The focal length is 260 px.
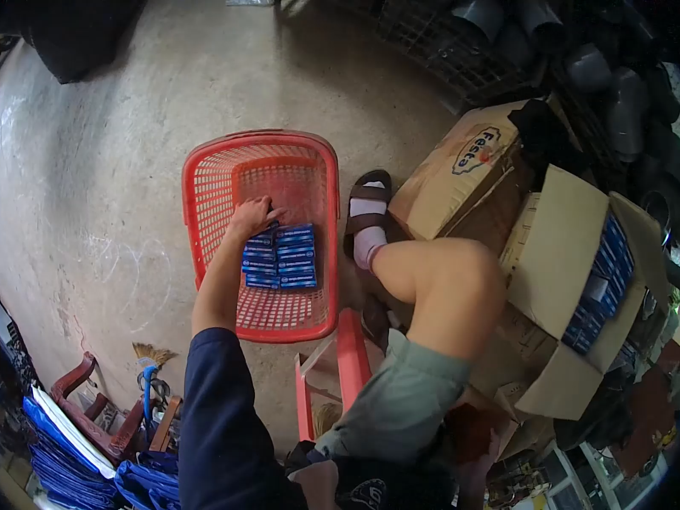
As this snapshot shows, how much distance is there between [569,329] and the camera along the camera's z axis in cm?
23.6

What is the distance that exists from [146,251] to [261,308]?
49.0 centimetres

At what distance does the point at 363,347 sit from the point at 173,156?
77.1 cm

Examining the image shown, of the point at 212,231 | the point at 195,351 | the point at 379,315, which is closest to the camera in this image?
the point at 195,351

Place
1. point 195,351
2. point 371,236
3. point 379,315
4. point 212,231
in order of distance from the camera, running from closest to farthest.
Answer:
point 195,351
point 212,231
point 371,236
point 379,315

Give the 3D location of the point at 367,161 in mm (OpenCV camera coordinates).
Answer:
(78, -256, 681)

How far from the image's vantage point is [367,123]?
2.123ft

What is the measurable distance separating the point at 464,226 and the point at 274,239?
1.517ft

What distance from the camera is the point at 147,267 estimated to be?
73.6 cm

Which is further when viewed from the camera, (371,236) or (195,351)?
(371,236)

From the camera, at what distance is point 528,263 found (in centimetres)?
27.6

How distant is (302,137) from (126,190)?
2.227 ft

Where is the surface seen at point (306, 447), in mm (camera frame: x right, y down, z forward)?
(-59, 365, 395)

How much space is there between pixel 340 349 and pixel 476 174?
0.51 m

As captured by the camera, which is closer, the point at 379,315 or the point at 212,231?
the point at 212,231

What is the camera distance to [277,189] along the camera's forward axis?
27.14 inches

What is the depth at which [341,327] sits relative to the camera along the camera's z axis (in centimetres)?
71.7

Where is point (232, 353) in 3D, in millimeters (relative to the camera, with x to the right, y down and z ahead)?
(-120, 111, 261)

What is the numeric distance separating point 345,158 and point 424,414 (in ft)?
2.06

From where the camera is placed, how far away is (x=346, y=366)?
0.59 metres

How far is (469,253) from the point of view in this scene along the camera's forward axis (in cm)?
26.3

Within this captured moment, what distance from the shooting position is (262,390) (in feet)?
3.05
